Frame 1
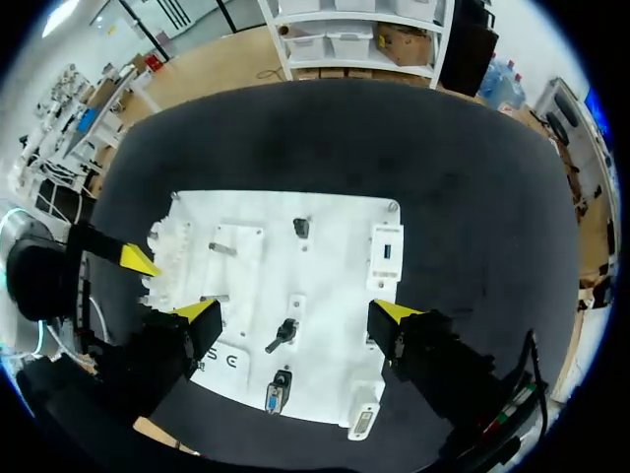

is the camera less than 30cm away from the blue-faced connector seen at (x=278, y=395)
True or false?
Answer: True
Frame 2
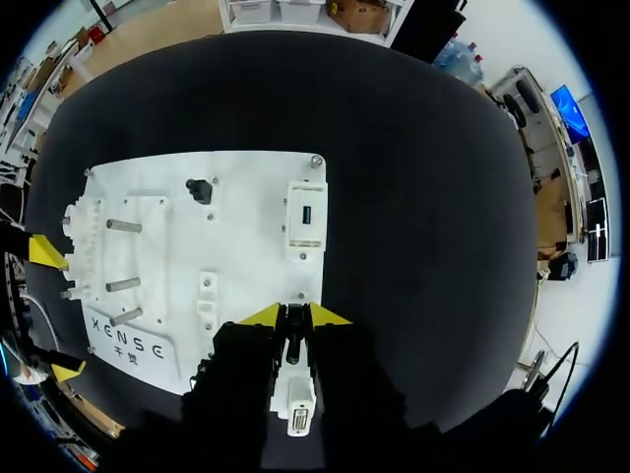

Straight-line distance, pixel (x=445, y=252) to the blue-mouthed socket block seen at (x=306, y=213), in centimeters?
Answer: 16cm
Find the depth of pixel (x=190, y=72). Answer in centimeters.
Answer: 18cm
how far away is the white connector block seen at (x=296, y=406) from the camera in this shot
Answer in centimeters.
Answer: 10cm
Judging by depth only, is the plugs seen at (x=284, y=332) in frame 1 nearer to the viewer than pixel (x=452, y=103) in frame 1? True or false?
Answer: True
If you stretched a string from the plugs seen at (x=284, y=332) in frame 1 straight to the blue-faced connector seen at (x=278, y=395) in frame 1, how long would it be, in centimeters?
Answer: 6cm
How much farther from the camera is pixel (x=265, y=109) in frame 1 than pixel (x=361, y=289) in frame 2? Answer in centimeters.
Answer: 10cm
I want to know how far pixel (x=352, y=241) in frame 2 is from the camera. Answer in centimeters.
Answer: 18cm
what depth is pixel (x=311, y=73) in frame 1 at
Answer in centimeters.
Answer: 120cm
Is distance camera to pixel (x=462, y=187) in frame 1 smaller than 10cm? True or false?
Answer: False
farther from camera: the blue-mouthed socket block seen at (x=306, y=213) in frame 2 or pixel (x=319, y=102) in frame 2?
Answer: Pixel (x=319, y=102) in frame 2
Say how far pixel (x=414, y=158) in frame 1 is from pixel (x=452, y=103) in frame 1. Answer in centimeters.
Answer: 16cm
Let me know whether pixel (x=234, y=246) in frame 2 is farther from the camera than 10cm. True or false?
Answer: True
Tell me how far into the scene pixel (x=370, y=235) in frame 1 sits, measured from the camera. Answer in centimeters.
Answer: 20cm
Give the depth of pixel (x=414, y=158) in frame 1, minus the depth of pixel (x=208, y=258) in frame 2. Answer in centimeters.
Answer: 6cm
